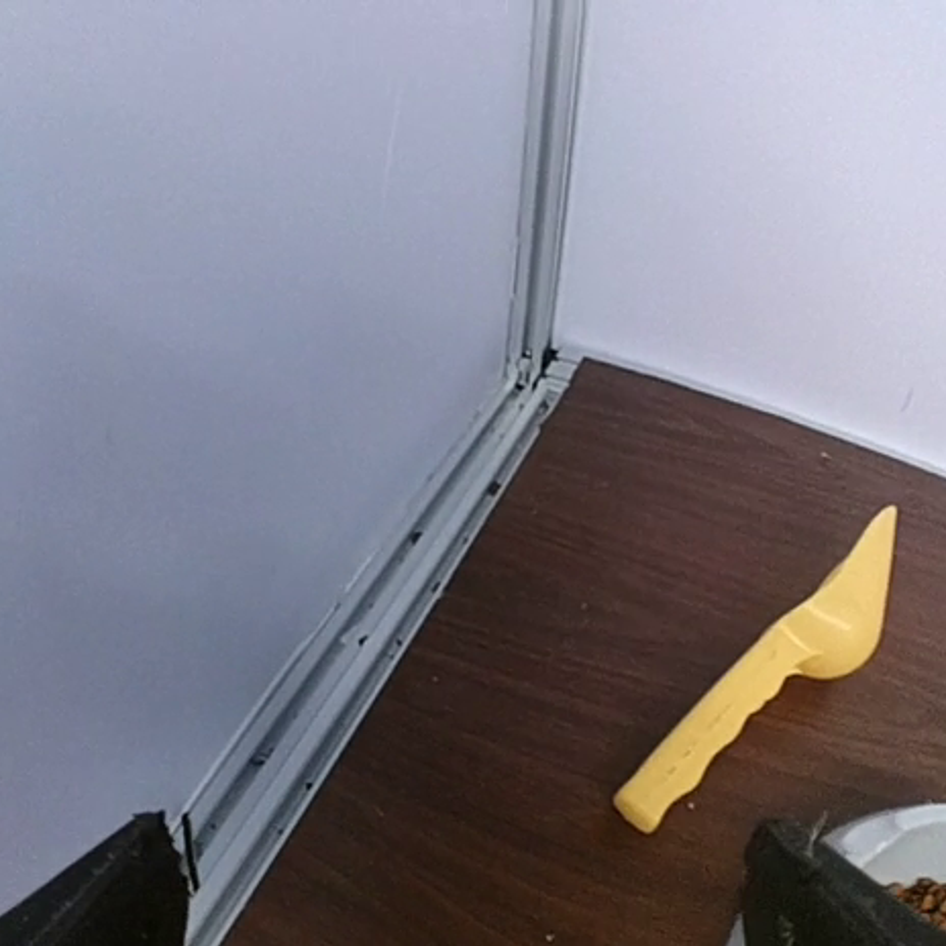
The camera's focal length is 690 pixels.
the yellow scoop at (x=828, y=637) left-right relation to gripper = right
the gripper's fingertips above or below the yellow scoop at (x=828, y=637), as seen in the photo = below
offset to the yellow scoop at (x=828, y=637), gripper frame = 6.7 inches to the right, 3.4 inches down, 7.0 inches forward
